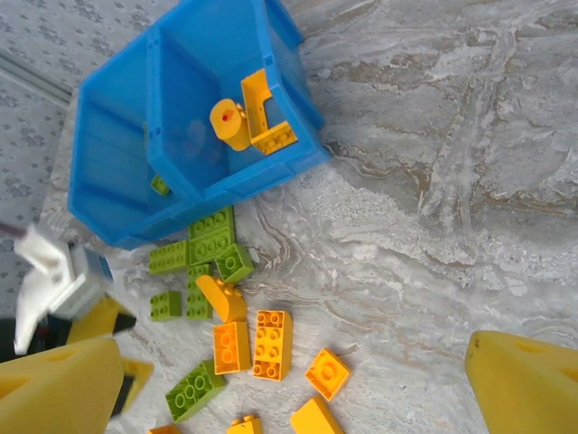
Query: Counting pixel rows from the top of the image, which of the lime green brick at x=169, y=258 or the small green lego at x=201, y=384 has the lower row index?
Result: The lime green brick
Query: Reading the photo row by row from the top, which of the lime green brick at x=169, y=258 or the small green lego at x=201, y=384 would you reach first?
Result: The lime green brick
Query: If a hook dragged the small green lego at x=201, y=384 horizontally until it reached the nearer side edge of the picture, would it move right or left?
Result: Left
